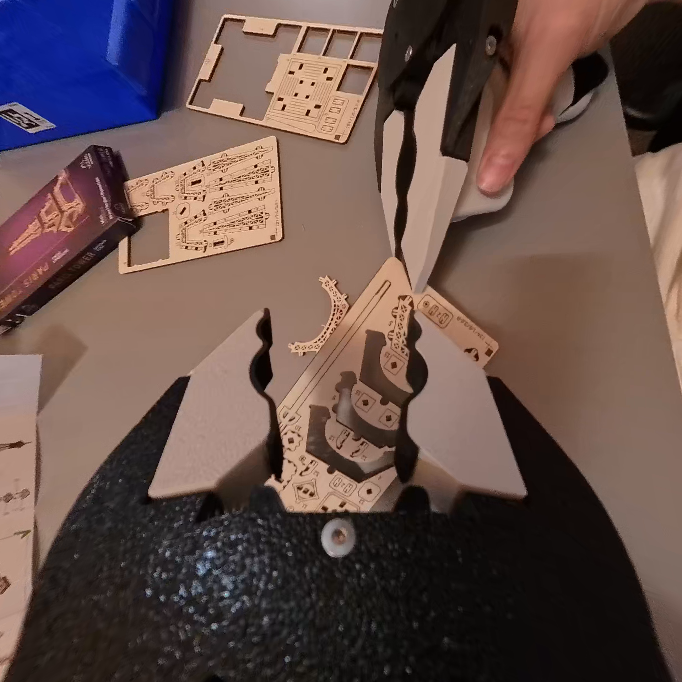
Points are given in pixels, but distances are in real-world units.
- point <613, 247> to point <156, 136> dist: 38.0 centimeters.
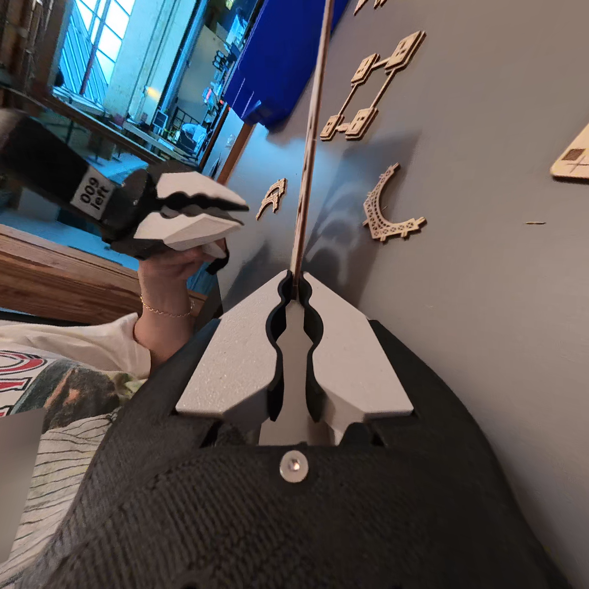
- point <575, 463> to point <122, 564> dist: 10.7 centimeters.
